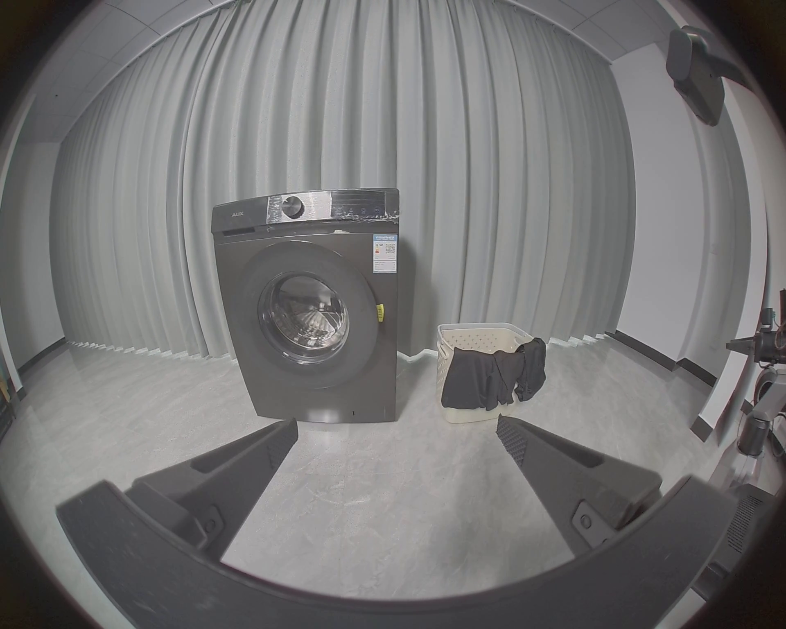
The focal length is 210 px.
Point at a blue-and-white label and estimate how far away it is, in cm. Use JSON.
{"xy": [386, 243], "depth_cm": 57.9}
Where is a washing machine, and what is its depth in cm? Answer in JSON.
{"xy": [307, 265], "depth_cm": 58.7}
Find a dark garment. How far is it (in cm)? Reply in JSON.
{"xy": [479, 381], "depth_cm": 68.2}
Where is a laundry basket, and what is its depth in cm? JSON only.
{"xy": [481, 337], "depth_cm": 93.8}
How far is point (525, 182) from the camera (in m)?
1.047
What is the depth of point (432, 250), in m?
1.189
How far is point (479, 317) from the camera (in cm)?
125.5
